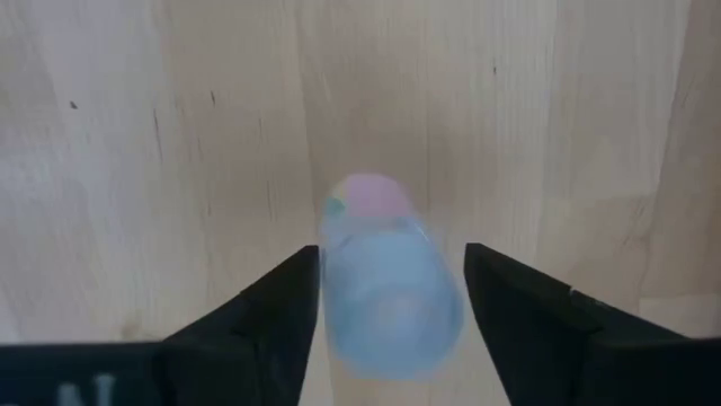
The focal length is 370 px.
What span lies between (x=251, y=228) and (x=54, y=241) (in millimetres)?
87

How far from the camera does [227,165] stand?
5.73 inches

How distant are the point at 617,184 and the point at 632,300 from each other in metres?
0.055

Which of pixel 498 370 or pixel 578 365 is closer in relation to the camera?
pixel 578 365

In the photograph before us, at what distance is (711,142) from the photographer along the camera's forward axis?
0.140m

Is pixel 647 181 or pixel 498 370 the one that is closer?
pixel 498 370

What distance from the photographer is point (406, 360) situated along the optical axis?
0.395ft

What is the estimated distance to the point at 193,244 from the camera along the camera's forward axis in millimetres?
155

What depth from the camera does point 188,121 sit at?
14.1 cm

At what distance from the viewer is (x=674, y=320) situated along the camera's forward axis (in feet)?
0.530

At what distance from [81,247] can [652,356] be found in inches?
7.57

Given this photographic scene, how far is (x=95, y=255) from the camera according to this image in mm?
157

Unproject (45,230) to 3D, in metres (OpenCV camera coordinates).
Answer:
(-0.133, 0.013, 0.155)

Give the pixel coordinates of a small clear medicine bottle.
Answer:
[388,287]

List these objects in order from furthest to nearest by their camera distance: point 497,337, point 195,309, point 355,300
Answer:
point 195,309 → point 355,300 → point 497,337

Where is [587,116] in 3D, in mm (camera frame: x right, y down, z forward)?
(88, -32, 138)

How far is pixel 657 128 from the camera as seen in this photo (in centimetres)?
13.9

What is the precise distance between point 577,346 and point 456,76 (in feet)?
0.337
